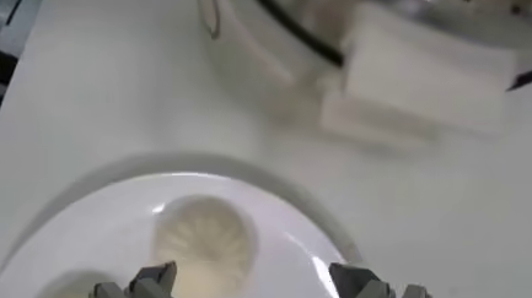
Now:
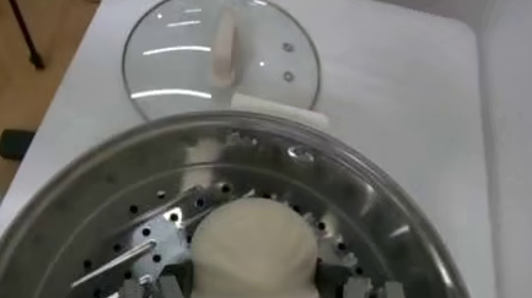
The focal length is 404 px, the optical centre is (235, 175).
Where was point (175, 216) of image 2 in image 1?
out of view
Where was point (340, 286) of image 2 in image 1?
on the gripper
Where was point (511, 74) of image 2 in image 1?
out of view
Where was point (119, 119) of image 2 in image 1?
out of view
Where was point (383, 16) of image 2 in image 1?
out of view
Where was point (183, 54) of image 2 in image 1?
out of view
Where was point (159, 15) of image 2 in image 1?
out of view
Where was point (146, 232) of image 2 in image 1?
out of view
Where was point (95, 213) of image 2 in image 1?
out of view
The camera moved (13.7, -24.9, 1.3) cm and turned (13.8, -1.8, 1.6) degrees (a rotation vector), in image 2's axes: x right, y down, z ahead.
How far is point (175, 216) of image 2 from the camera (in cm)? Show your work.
Same point in image 1: out of view, so can't triangulate
Depth ≈ 32.7 cm
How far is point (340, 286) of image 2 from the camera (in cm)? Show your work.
Same point in image 1: it moves with the camera, so can't triangulate
Depth ≈ 20.9 cm
